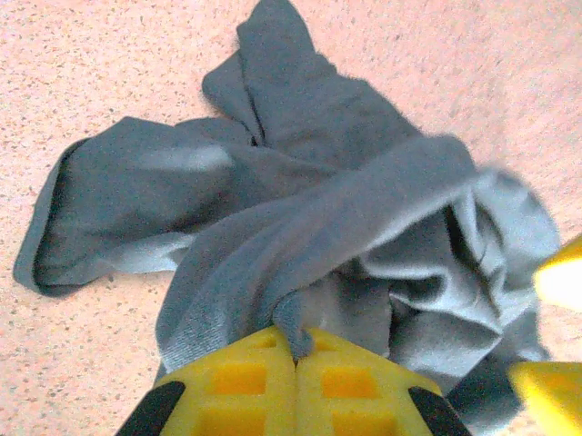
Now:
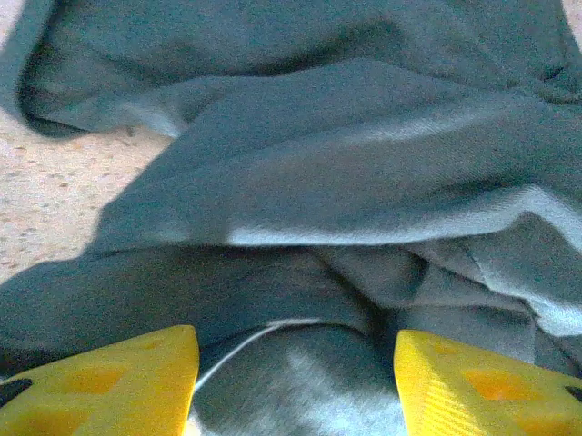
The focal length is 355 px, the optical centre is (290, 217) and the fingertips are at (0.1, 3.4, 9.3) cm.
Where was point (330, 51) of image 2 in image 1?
[217, 202]
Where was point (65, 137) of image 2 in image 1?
[64, 294]
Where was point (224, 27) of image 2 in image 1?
[154, 193]
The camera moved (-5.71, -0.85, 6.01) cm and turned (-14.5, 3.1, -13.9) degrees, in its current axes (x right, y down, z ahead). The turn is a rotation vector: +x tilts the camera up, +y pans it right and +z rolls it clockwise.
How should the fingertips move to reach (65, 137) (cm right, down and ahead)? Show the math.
Same point in image 1: (64, 294)
Lens distortion: small
With the camera's turn undone = (64, 294) rotated by (14.5, -3.1, 13.9) degrees = (35, 144)
Disparity in x = 35 - 65 = -30 px
Pixels from centre = 35 - 290 = -255 px
Depth = (focal length · move right - pixels from centre · move ahead) / disparity = (355 · (-5.71) - (-255) · 6.01) / (-30) = (-2027.05 - (-1532.55)) / (-30) = -494.5 / (-30) = 16.5 cm
Right of the camera ≈ -10.7 cm
Down from the camera ≈ -3.8 cm
From the fingertips = (right, down, depth) - fingertips = (-10.7, -3.8, 16.5) - (0.1, 3.4, 9.3) = (-10.8, -7.2, 7.2) cm
Would closing now pinch that exact spot? no
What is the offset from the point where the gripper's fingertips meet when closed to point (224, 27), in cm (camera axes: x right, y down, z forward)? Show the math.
Same point in image 1: (154, 193)
Lens distortion: small
With the camera's turn undone = (154, 193) rotated by (14.5, -3.1, 13.9) degrees = (144, 60)
Disparity in x = 144 - 224 = -80 px
Pixels from centre = 144 - 290 = -146 px
Depth = (focal length · move right - pixels from centre · move ahead) / disparity = (355 · (-5.71) - (-146) · 6.01) / (-80) = (-2027.05 - (-877.46)) / (-80) = -1149.59 / (-80) = 14.4 cm
Right of the camera = (x - centre x) · depth / focal length = (224 - 290) · 14.4 / 355 = -2.7 cm
Down from the camera = (y - centre y) · depth / focal length = (27 - 217) · 14.4 / 355 = -7.7 cm
From the fingertips = (right, down, depth) - fingertips = (-2.7, -7.7, 14.4) - (0.1, 3.4, 9.3) = (-2.8, -11.1, 5.1) cm
Would closing now pinch that exact spot? no
